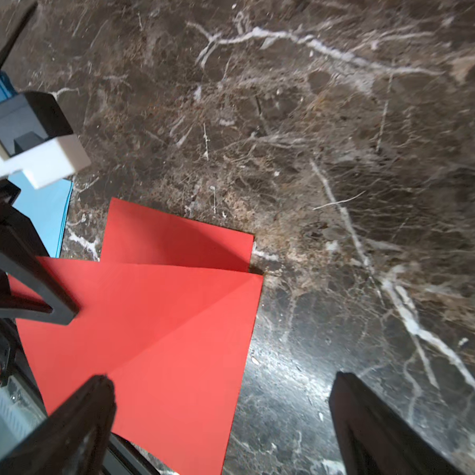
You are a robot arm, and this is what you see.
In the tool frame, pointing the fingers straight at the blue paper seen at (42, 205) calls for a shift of 26.4 cm left and 4.8 cm down.
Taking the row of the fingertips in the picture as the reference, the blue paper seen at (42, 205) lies above it.
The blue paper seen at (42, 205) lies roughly 40.4 cm from the fingertips.
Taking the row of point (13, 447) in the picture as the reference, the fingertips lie above it.
